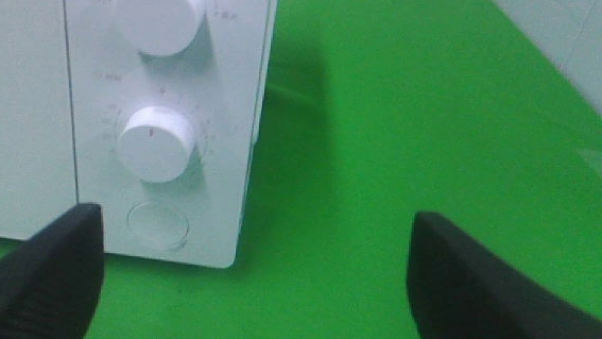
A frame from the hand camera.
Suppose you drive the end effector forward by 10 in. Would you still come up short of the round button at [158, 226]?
No
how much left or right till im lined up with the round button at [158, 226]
Looks like 6 cm left.
